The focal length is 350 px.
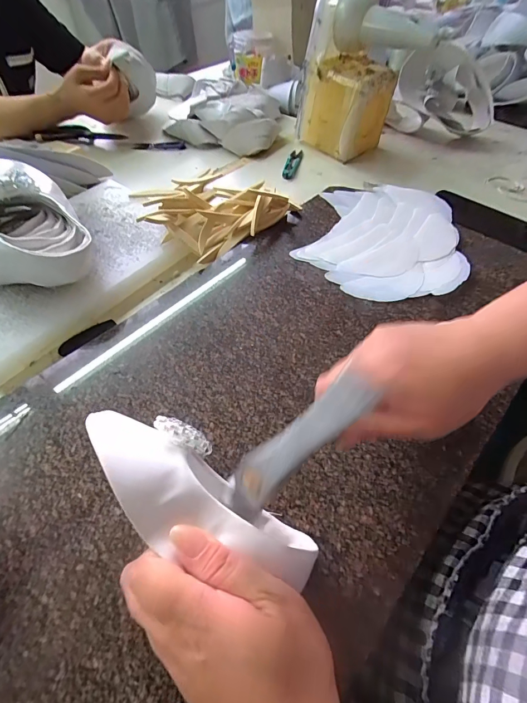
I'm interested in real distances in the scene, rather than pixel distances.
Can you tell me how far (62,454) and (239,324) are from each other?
19.8cm

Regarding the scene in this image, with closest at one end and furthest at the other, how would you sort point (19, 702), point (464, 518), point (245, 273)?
point (19, 702), point (464, 518), point (245, 273)

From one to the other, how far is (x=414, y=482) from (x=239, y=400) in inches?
6.22

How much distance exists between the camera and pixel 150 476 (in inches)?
7.73

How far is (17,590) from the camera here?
0.235 m

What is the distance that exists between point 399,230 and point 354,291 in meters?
0.136

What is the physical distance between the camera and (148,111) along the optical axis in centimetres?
71.4

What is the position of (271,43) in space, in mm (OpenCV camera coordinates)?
(19, -736, 843)

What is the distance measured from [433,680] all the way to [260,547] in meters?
0.149

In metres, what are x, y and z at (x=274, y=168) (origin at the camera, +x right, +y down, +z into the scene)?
(0.019, -0.318, 0.614)

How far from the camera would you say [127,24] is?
1687mm

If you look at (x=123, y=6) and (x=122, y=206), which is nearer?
(x=122, y=206)

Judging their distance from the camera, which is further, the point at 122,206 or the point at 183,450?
the point at 122,206

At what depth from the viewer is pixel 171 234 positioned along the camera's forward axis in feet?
1.443

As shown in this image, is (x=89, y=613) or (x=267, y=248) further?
(x=267, y=248)

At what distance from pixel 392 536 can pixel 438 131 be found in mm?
787

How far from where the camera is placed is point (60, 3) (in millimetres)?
1570

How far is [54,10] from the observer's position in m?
1.612

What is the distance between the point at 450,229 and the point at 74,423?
1.651ft

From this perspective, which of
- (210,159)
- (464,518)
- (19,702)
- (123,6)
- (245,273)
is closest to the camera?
(19,702)

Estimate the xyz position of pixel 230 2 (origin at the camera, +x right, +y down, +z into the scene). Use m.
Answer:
(-0.100, -1.051, 1.064)

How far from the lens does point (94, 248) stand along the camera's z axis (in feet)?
1.422

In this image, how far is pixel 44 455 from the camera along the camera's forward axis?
0.288 meters
